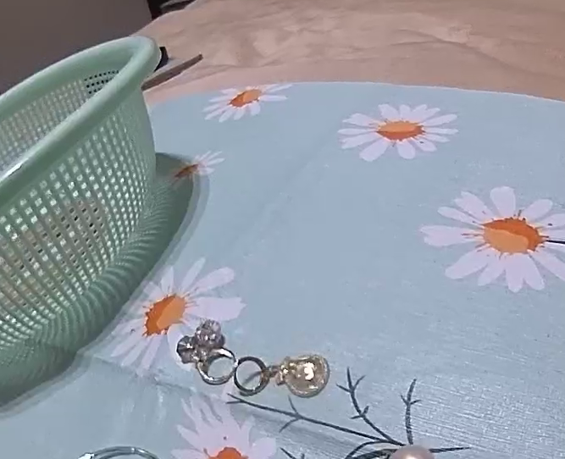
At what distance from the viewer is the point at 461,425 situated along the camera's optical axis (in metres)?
0.127

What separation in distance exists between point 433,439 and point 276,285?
85mm

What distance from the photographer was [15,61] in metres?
1.683

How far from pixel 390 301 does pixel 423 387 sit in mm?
37

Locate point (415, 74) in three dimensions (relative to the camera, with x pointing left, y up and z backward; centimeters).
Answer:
(-8.1, 10.5, -32.7)

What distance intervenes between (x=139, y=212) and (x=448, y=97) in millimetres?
178

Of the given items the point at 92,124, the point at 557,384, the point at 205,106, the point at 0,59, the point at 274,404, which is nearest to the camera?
the point at 557,384

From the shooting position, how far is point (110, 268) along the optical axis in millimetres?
234

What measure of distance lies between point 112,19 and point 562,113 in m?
2.172

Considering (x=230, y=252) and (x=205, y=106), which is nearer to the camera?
(x=230, y=252)

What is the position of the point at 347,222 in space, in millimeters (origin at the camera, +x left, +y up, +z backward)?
(-26, 3, -211)

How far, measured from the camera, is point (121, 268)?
0.233 m

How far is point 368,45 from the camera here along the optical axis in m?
0.419

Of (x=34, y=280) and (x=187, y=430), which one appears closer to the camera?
(x=187, y=430)

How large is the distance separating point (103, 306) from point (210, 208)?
6.7 cm

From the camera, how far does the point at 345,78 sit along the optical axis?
0.346 metres

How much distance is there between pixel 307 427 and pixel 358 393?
0.71 inches

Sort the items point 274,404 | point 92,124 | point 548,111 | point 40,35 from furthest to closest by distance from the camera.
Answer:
point 40,35, point 548,111, point 92,124, point 274,404

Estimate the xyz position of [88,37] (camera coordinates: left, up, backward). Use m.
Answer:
(0.817, 0.820, -1.956)

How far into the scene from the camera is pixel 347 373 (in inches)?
5.98

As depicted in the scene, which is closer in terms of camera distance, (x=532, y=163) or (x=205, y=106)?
(x=532, y=163)

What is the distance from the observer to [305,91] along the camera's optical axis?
0.335 meters

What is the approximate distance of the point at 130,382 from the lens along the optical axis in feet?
0.570
